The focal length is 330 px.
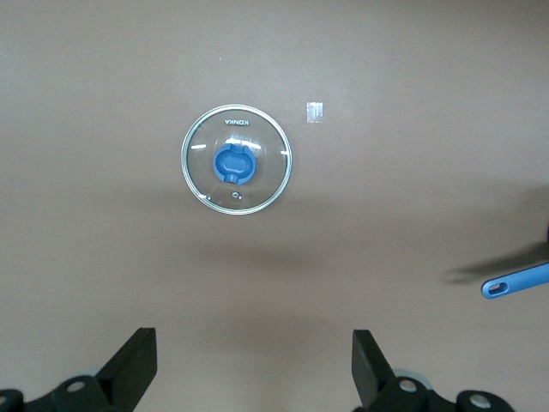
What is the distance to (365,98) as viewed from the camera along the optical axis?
1.671 ft

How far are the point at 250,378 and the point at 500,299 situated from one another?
47.7 centimetres

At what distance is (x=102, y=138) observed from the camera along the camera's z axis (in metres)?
0.511

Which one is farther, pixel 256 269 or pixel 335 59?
pixel 256 269

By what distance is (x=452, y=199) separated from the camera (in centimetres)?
54.8

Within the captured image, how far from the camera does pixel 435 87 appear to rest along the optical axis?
0.509 metres

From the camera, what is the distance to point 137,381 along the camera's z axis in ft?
0.425

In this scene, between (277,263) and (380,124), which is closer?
(380,124)

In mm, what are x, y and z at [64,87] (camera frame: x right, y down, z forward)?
(-318, -182, 494)

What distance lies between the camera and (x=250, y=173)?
0.475 m

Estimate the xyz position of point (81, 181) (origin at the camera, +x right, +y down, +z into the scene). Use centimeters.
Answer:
(-31.0, -4.5, 52.5)

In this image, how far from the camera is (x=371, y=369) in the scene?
0.118m

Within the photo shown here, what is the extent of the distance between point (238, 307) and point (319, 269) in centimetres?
15.7

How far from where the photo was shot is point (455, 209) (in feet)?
1.813

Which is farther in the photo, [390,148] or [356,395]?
[356,395]

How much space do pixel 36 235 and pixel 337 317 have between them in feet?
1.728

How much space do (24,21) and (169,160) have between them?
276 millimetres
